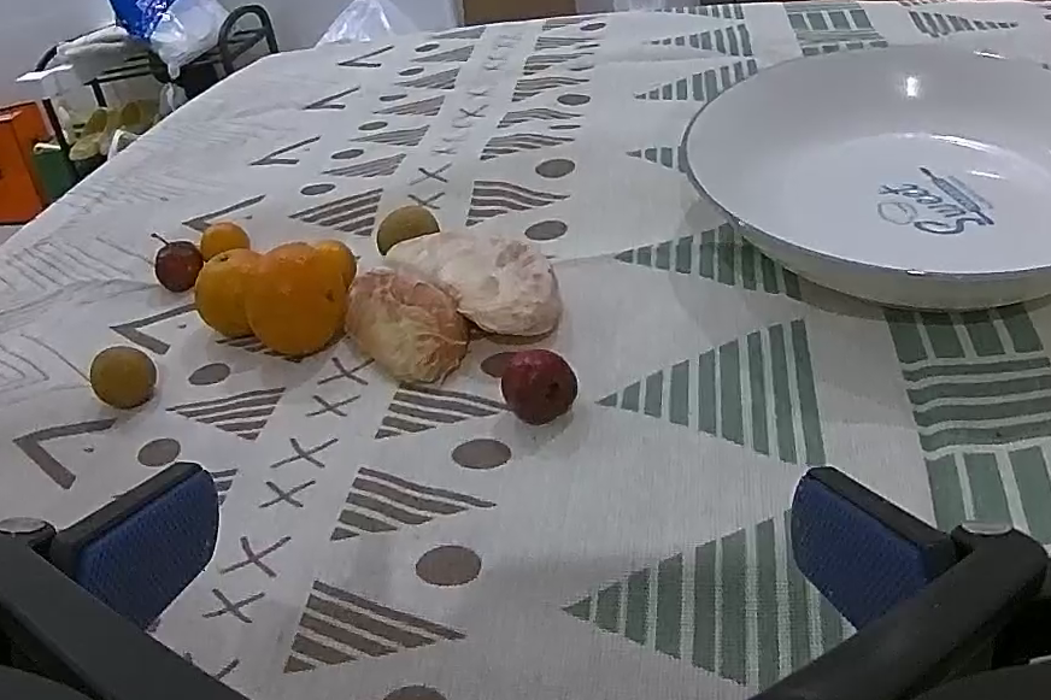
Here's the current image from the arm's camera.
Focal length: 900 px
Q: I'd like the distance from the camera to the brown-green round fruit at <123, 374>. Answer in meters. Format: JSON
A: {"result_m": 0.339}
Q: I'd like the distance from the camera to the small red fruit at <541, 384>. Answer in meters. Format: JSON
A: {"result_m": 0.289}
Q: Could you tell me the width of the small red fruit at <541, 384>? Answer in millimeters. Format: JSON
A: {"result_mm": 24}
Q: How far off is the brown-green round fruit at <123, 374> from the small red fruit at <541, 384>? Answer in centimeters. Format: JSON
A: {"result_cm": 17.2}
